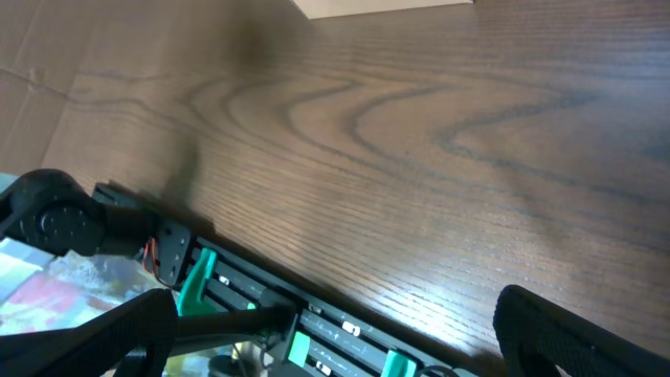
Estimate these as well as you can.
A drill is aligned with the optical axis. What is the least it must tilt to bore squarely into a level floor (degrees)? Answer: 34
